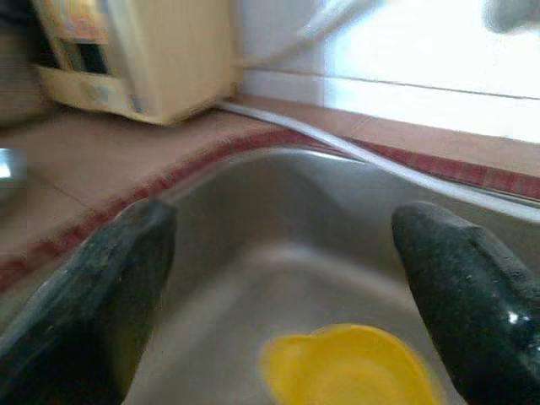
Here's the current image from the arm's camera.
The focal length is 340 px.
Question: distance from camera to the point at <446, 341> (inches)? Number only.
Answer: 2.8

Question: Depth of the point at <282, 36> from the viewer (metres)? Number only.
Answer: 0.392

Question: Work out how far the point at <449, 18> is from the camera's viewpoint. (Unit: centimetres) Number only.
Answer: 29.0

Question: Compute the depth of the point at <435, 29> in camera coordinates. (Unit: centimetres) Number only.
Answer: 30.0

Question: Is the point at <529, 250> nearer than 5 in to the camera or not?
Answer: No

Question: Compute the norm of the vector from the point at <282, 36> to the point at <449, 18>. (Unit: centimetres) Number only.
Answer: 17.7

